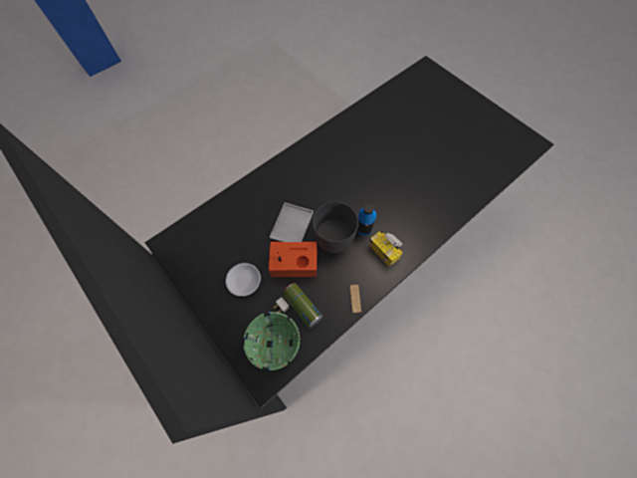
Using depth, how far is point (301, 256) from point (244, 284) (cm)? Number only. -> 20.0
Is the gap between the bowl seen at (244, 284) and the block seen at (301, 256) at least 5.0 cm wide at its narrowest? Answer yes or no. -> no
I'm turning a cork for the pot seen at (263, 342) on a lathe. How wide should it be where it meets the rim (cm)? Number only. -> 14.7
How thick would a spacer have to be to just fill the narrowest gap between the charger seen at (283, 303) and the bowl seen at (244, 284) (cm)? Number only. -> 7.4
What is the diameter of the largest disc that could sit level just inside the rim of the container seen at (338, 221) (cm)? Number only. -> 13.6
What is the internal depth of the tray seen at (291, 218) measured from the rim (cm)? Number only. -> 1.3
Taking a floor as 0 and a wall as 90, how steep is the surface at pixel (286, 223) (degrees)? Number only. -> 0
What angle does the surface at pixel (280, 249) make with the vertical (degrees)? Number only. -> 90
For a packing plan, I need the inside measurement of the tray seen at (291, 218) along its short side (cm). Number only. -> 9.9
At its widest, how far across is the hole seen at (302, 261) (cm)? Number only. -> 4.1
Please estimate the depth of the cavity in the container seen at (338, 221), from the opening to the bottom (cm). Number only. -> 10.0
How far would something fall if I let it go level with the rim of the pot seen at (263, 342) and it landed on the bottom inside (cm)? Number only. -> 6.6
